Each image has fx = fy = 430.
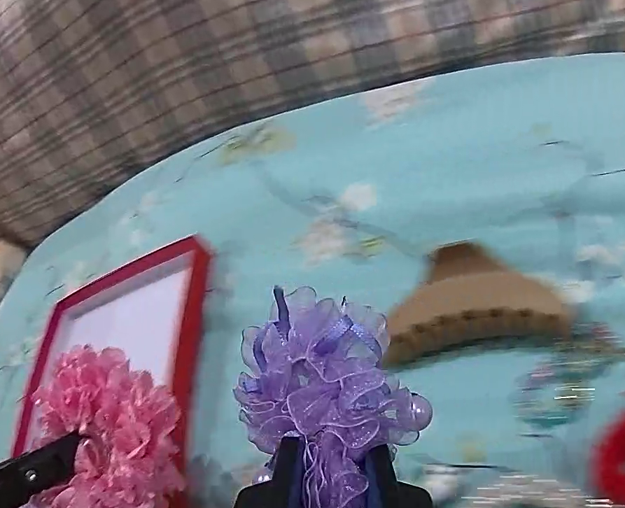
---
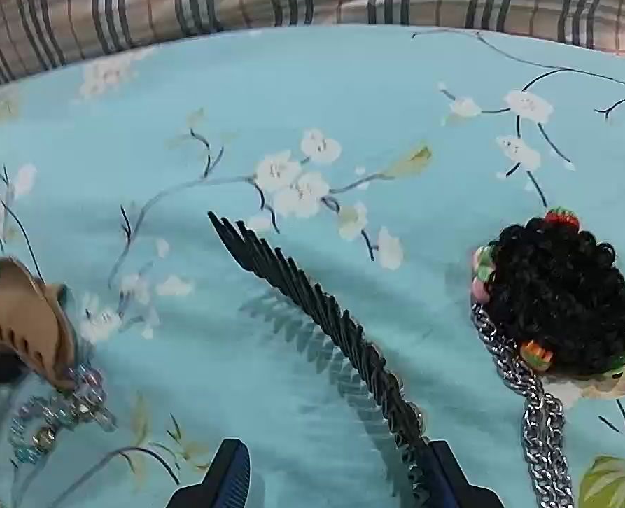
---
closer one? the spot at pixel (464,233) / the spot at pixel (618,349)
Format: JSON {"value": "spot at pixel (618,349)"}
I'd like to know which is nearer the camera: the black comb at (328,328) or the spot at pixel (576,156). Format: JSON {"value": "black comb at (328,328)"}
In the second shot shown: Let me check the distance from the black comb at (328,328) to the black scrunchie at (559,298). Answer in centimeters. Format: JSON {"value_cm": 8.2}
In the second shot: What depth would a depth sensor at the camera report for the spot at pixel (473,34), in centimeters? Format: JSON {"value_cm": 26.5}
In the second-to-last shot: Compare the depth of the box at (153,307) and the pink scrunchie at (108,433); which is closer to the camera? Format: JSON {"value": "pink scrunchie"}
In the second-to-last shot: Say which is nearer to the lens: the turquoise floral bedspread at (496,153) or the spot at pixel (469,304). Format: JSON {"value": "spot at pixel (469,304)"}
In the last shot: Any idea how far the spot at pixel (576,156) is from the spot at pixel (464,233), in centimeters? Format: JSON {"value_cm": 8.1}
